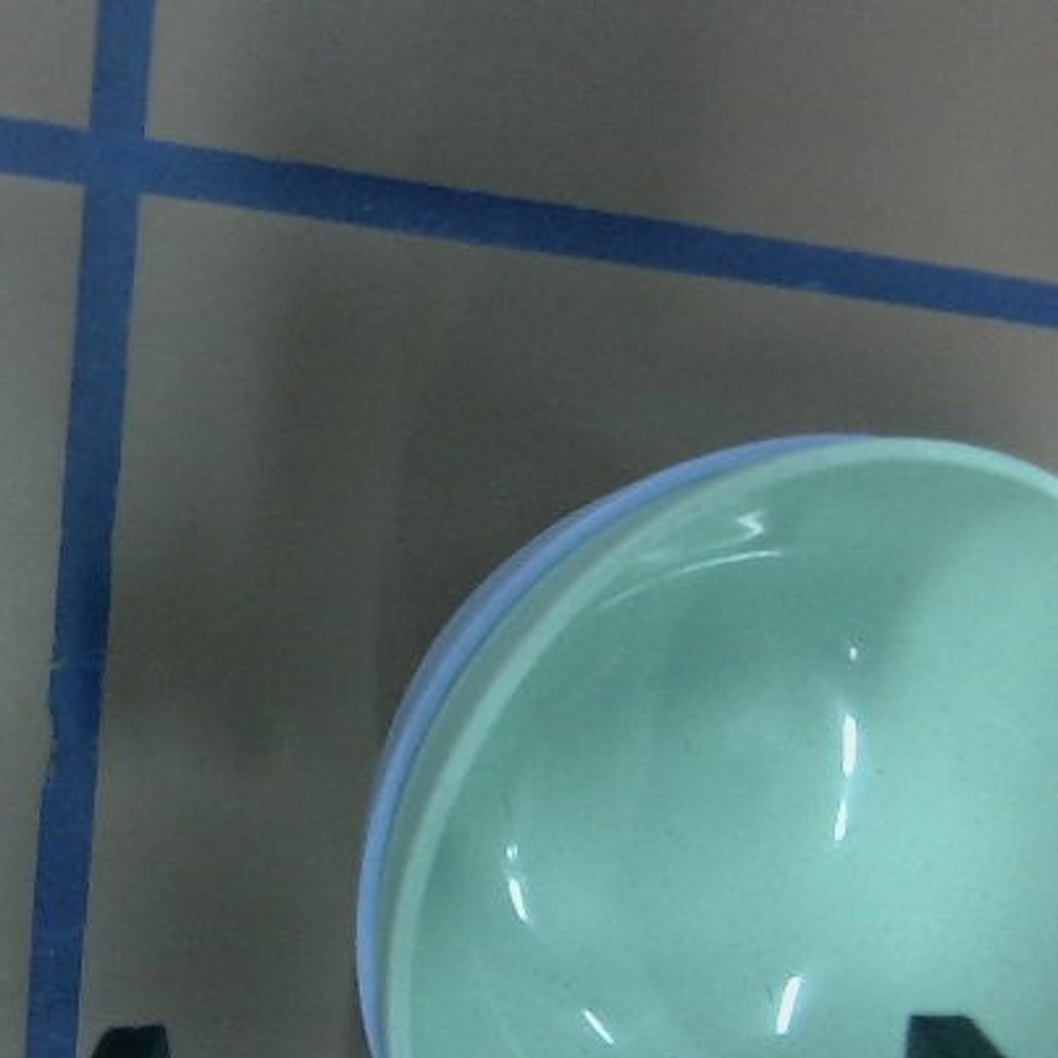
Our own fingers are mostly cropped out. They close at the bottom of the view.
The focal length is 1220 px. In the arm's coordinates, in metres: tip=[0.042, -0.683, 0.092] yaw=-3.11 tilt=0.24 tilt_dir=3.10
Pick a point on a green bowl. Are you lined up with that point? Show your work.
Green bowl: at (851, 746)
Where the gripper would land: (383, 830)
Error right in the image ≈ 0.097 m
Error up in the image ≈ 0.014 m
Image right, in the arm's axes = (cos(yaw), sin(yaw)) = (cos(-3.11), sin(-3.11)) = (-1.000, -0.032)
Image up, in the arm's axes = (-sin(yaw), cos(yaw)) = (0.032, -1.000)
Move = error right * image right + error up * image up = 0.097 * (-1.000, -0.032) + 0.014 * (0.032, -1.000) = (-0.097, -0.017) m
Goal = tip + move = (0.042, -0.683) + (-0.097, -0.017) = (-0.055, -0.700) m
Distance to move = sqrt((-0.097)^2 + (-0.017)^2) = 0.098 m
Lined up (within 0.02 m)? 0.098 >= 0.02, so no
